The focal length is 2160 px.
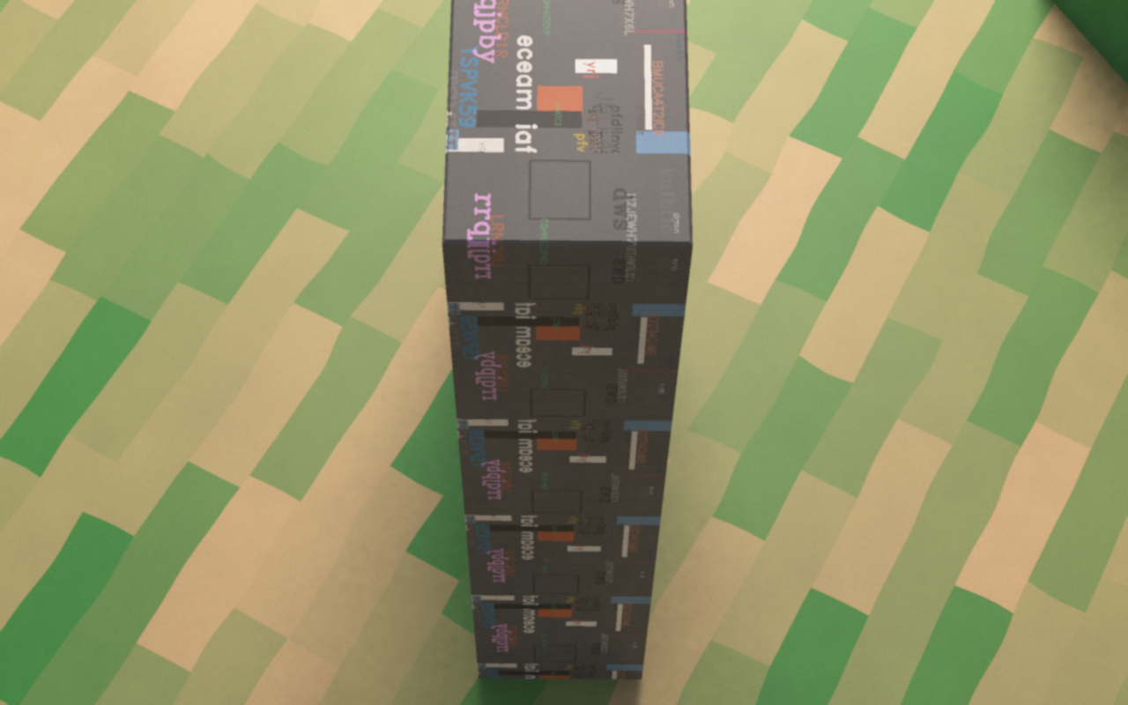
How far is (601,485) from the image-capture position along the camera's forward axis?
23.22 inches

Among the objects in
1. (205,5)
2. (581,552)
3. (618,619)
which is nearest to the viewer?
(581,552)

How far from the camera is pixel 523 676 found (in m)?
0.729

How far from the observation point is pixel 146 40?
33.62 inches

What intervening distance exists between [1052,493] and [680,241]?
0.333m

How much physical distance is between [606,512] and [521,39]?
15.9cm

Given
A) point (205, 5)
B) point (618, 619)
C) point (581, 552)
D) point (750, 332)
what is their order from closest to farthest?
point (581, 552) → point (618, 619) → point (750, 332) → point (205, 5)

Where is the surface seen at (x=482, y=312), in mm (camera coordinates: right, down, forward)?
(-19, -9, 504)

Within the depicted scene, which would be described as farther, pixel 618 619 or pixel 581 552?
pixel 618 619

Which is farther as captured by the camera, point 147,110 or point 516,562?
point 147,110

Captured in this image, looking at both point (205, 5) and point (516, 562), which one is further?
point (205, 5)

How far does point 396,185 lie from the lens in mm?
823

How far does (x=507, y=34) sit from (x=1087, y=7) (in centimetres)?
41.2

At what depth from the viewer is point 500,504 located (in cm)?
60.2

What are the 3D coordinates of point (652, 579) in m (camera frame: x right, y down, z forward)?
(0.027, 0.068, 0.651)

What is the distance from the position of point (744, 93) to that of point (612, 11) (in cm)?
34.4

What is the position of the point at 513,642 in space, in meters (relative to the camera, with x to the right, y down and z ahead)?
(-0.016, 0.094, 0.700)

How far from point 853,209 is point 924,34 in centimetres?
8.8

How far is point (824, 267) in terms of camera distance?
808mm

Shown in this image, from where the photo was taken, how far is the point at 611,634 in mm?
693

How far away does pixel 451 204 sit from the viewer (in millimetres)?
480

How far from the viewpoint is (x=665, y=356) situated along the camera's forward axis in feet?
1.715

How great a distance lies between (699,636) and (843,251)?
0.164m
